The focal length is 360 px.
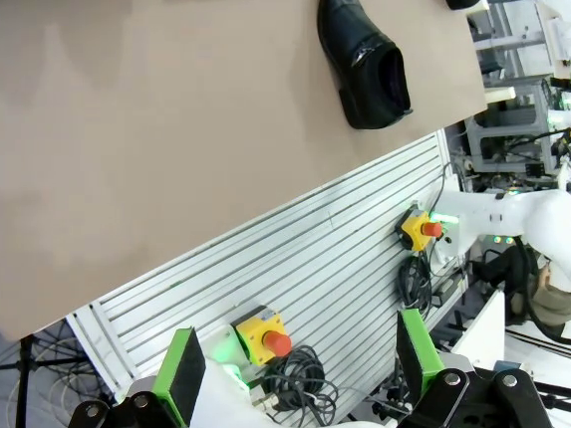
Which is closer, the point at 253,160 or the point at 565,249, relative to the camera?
the point at 253,160

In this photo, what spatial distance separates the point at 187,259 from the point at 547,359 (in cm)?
330.8

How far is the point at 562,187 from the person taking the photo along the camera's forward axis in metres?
2.04

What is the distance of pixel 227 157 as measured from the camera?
1.499 feet

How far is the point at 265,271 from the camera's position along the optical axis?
66.7 centimetres

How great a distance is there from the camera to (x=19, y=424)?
439 mm

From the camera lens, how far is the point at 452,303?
1.09 meters

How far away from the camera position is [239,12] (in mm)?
448

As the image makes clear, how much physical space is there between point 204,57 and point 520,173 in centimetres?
284.8

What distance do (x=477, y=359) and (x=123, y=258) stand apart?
1.18 meters

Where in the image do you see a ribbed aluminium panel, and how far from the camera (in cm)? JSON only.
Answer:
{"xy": [302, 250], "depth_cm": 71.5}

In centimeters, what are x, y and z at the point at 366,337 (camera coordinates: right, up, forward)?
(20.2, -31.0, 85.5)

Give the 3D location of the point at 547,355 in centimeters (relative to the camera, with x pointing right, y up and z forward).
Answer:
(232.3, -124.4, 243.0)

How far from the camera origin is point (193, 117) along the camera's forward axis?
1.395 ft

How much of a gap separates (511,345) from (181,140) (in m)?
3.46

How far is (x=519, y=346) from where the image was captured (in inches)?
105.10

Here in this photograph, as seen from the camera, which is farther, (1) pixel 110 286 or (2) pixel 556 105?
(2) pixel 556 105

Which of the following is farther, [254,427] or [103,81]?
[254,427]
